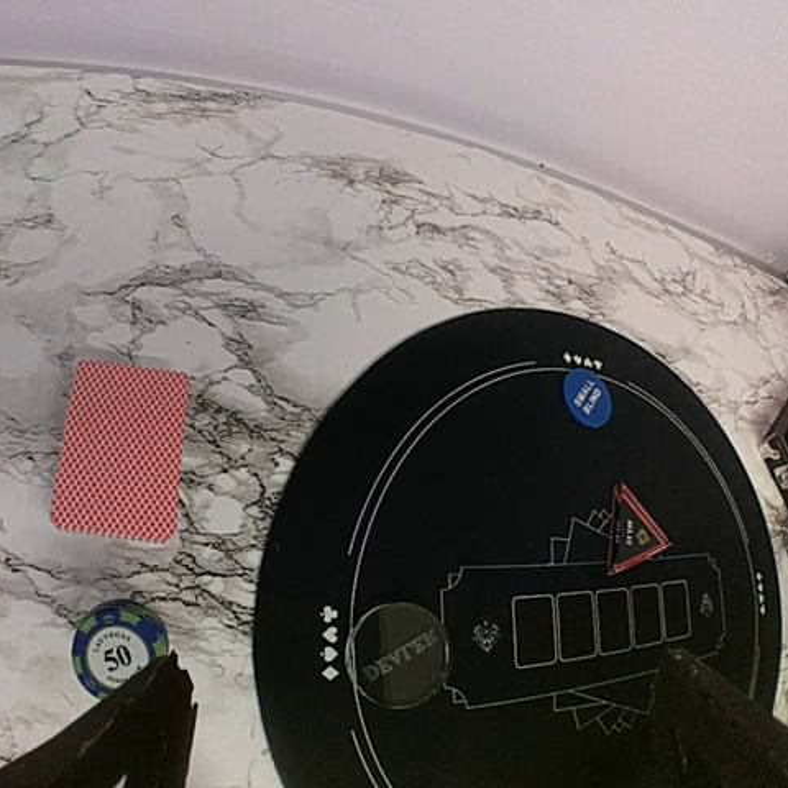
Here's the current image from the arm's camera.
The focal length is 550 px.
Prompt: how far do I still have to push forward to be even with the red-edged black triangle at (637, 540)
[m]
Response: Approximately 0.250 m

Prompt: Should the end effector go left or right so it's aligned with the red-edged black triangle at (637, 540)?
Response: Right

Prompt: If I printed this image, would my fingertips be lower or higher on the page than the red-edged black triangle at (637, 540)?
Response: Lower

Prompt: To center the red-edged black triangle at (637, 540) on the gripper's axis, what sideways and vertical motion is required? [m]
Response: Right by 0.167 m / down by 0.169 m

